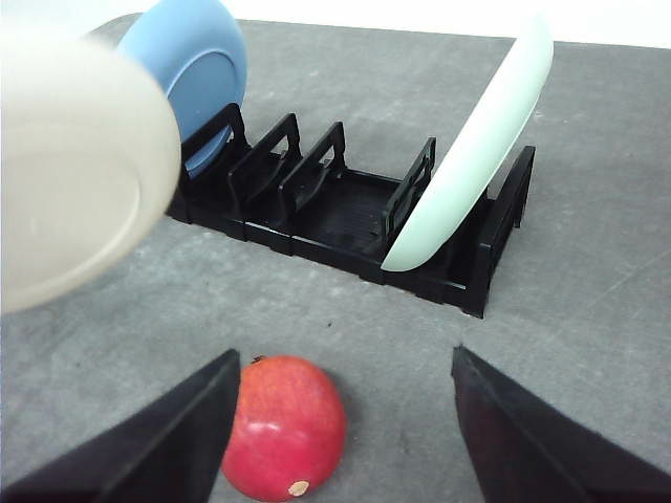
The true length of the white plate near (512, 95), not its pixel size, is 16.3 cm.
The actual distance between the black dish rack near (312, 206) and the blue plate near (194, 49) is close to 16.6 cm.
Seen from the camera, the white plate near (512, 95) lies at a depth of 24.8 cm.
